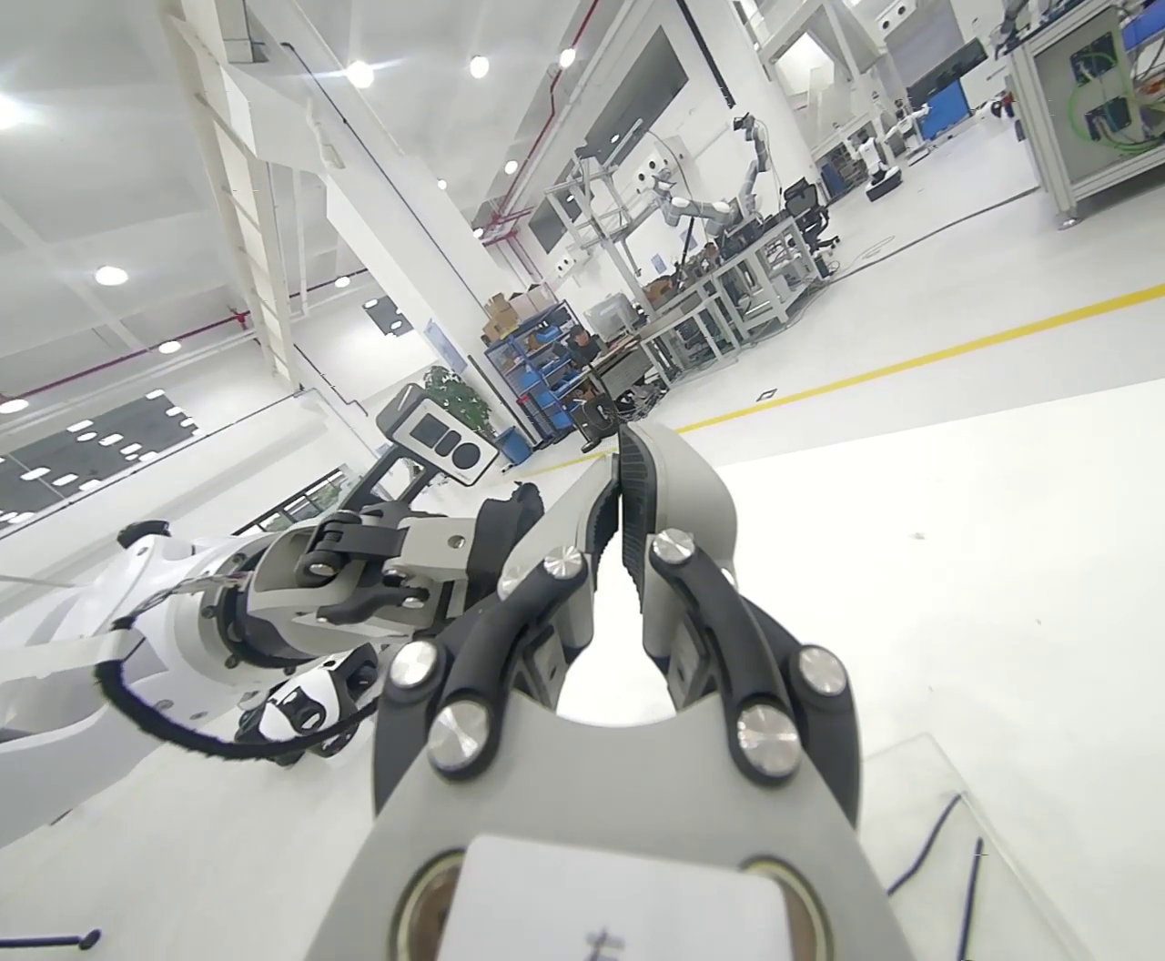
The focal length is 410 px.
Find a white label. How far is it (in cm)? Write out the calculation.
Pixel: (528, 902)
Endpoints: (455, 898), (782, 898)
Size in pixels = 782 - 455 = 327 px
Real size ≈ 3.5 cm
Distance = focal length * real size / size in pixels = 410 * 3.5 / 327 = 4.4 cm
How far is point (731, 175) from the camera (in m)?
5.08
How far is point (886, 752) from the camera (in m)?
0.24
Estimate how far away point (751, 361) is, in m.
3.59
